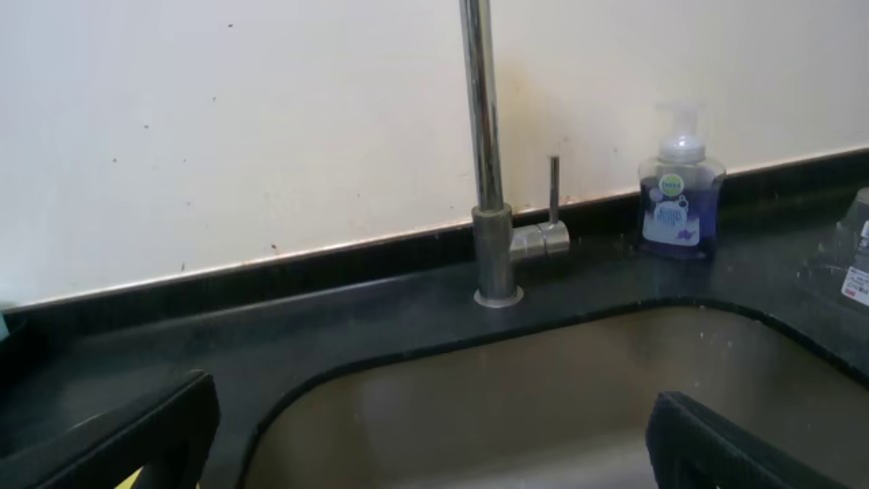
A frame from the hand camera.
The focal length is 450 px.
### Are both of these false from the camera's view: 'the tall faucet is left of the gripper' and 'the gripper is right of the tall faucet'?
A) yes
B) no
A

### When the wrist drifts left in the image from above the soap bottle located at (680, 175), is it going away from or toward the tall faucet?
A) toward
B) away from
A

